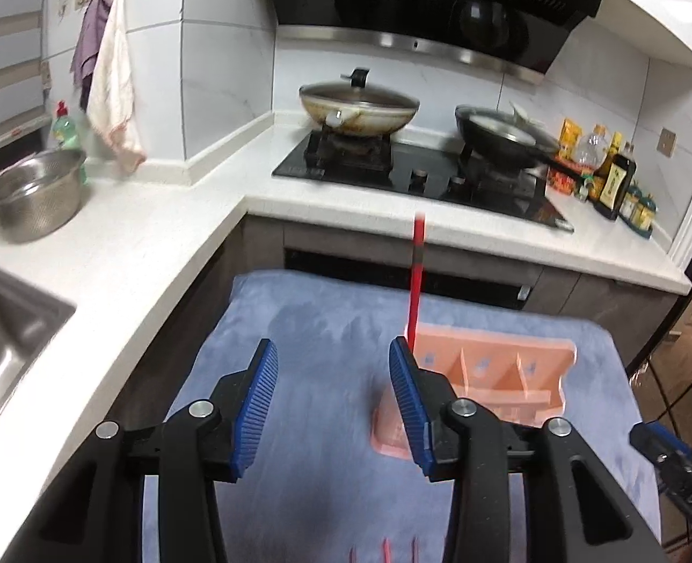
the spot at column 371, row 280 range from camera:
732 mm
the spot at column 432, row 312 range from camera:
501 mm
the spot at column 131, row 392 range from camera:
346 mm
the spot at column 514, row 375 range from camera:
293 mm
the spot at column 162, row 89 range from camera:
496 mm
